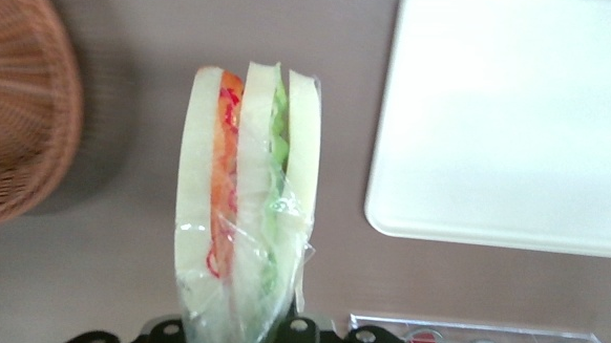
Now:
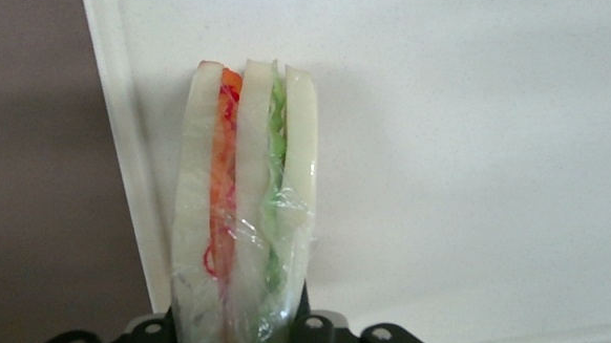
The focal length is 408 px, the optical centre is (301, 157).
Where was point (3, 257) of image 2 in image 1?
hidden
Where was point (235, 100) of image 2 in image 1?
moved
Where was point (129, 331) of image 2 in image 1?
on the gripper
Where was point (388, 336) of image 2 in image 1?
on the gripper
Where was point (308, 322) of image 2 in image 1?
on the gripper
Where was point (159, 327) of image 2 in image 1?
on the gripper
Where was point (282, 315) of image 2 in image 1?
moved
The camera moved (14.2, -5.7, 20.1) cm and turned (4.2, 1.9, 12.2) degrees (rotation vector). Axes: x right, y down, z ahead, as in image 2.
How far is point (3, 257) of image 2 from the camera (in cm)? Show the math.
Match in image 1: hidden, so can't triangulate
Depth: about 20.7 cm
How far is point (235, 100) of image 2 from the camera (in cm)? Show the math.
Match in image 1: it moved, so can't triangulate
Depth: about 14.4 cm
